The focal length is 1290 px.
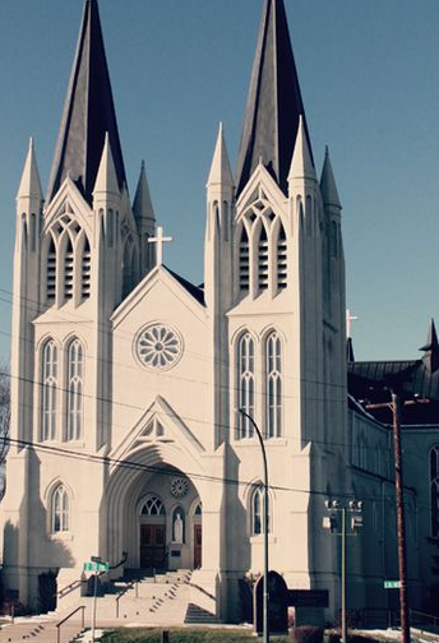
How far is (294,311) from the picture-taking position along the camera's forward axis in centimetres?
5949

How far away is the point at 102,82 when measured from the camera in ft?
222

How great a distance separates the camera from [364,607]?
6671cm

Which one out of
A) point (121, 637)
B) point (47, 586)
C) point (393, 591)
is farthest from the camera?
point (393, 591)

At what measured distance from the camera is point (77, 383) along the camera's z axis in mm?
62442

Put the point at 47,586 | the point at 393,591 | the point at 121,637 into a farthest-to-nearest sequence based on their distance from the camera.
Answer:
the point at 393,591 > the point at 47,586 > the point at 121,637

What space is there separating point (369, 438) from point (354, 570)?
11.0 m

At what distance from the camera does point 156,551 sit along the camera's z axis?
62.7 metres

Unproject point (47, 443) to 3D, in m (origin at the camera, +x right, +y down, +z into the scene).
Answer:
(-8.24, 5.85, 62.10)

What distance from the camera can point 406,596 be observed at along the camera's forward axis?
4535cm

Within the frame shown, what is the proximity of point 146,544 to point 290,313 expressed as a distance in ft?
44.3

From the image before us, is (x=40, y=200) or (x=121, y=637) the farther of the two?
(x=40, y=200)

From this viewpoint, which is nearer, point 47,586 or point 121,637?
point 121,637

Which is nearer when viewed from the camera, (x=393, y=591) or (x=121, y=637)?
(x=121, y=637)

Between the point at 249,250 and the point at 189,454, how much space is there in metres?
9.99

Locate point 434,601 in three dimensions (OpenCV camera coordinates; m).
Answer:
(11.20, 14.59, 67.43)

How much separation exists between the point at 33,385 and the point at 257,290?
12.0 metres

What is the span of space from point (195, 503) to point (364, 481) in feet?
38.8

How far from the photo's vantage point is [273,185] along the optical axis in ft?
200

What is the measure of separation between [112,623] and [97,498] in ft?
23.0

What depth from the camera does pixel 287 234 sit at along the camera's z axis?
60261 mm

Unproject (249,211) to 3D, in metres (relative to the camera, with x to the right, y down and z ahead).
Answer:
(1.43, -5.26, 61.27)

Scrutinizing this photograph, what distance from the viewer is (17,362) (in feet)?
206
